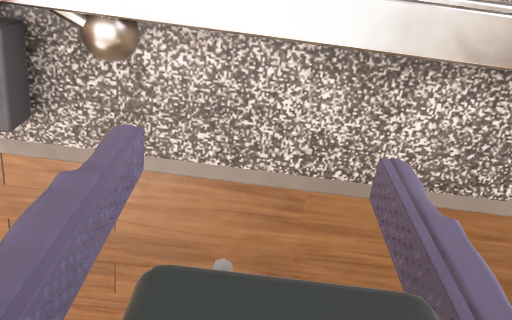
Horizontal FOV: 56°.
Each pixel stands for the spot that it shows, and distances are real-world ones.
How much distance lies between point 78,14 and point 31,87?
0.09 meters

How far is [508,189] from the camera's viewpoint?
46.8 cm

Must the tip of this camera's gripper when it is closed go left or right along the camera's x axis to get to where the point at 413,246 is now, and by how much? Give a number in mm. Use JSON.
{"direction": "right", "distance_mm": 40}

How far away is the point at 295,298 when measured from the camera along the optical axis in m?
0.05

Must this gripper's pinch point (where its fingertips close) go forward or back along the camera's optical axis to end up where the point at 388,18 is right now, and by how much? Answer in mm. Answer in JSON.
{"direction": "forward", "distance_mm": 210}

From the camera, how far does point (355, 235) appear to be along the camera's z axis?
1564 mm

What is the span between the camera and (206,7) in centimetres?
37.9

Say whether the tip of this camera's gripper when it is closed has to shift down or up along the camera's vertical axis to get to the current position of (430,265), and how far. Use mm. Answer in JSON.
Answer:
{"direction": "down", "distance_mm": 24}

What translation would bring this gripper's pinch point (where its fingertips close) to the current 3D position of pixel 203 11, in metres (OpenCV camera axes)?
(-0.043, -0.119, 0.212)

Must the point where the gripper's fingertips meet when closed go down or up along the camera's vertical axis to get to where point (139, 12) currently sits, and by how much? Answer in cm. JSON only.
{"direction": "up", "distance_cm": 11.9}

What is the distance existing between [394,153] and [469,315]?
0.37 meters

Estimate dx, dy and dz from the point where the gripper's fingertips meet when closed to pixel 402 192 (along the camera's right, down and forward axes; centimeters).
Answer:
(4.2, 0.8, -2.5)

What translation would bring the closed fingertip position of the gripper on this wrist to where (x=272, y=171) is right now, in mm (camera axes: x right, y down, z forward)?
(15, 10, 297)

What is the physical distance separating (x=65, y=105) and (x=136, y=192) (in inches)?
43.47

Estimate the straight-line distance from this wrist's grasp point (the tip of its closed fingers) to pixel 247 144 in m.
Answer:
0.29

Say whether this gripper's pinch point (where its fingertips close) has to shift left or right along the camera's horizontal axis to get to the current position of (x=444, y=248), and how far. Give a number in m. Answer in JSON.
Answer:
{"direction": "right", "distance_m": 0.045}

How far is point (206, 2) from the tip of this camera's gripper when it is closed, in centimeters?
24.7

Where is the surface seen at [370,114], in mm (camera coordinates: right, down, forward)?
(105, -42, 439)

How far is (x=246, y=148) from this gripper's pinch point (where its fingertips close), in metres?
0.29

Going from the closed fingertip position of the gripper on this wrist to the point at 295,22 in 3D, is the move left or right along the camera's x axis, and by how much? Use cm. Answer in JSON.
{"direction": "right", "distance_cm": 3.0}
